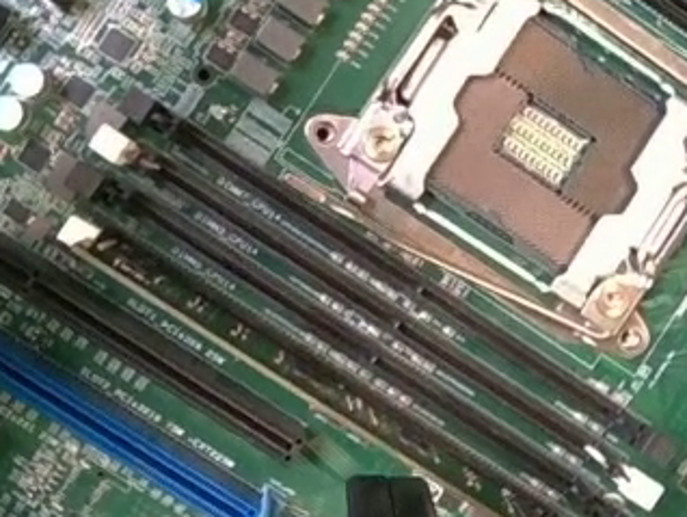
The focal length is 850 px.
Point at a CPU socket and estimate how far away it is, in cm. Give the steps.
Location: (543, 139)
Endpoints: (402, 56), (680, 239)
Span in the image = √((680 − 402)² + (239 − 56)²) = 333 px
True span ≈ 8.4 cm
Depth = focal length × true span ÷ span in the image = 850 × 8.4 ÷ 333 = 21.4 cm
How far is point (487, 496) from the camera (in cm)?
21.0
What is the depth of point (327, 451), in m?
0.214
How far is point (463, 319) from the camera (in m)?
0.209
